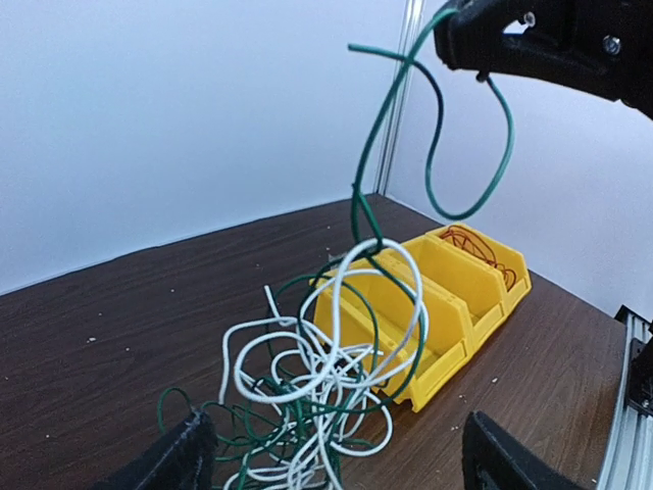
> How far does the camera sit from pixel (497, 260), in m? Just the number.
0.556
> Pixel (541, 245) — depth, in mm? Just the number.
676
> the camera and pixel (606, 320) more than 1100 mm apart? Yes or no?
no
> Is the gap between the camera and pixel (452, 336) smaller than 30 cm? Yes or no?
no
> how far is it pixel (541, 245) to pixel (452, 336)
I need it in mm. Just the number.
450
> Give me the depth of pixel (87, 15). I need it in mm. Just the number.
314
